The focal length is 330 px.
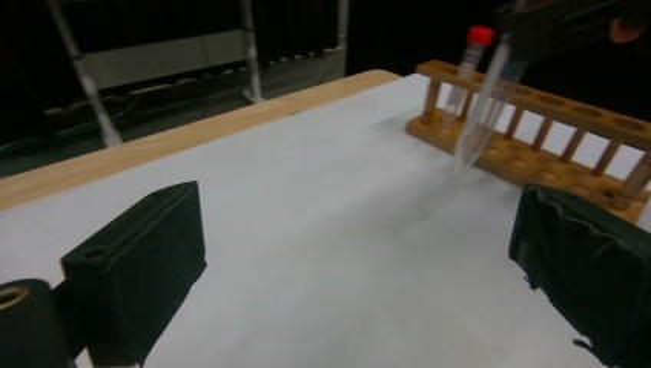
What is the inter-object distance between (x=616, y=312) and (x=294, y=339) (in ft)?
0.604

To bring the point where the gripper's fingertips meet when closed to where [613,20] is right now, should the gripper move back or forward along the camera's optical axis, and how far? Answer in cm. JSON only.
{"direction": "forward", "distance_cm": 2.8}

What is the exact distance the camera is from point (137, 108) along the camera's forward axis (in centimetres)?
180.7

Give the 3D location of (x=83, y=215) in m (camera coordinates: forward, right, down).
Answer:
(0.295, -0.216, 0.027)

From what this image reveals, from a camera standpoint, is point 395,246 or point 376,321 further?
point 395,246

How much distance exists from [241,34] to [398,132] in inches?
60.28

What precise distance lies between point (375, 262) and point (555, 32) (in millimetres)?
183

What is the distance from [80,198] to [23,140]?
1676 mm

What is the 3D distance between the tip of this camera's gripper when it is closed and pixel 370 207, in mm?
201

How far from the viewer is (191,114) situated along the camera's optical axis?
1764mm

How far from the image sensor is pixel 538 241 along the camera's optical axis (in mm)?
79

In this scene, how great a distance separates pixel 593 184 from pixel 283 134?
1.089 ft

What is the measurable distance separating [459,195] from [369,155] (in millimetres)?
107

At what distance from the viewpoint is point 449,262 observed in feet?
0.862

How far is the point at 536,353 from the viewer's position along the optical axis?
0.682ft

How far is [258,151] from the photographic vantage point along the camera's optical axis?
1.258 feet

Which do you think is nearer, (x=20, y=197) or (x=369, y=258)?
(x=369, y=258)

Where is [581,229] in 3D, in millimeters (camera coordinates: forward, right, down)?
(67, 52, 9)

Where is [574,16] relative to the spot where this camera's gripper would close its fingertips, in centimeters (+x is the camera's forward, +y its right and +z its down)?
(3.1, 9.9, -8.1)

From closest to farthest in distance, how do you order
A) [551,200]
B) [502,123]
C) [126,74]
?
[551,200] → [502,123] → [126,74]

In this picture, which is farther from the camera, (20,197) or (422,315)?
(20,197)

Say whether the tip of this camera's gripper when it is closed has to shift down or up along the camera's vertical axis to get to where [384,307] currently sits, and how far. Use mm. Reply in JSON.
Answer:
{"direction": "down", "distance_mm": 78}

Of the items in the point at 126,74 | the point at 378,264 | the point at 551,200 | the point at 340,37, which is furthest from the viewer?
the point at 340,37

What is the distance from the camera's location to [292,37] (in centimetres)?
233.6

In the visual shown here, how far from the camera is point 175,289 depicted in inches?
2.93

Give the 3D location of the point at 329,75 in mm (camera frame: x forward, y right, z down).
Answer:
(2250, 23, -738)

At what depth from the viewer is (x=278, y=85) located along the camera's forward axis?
211.0cm
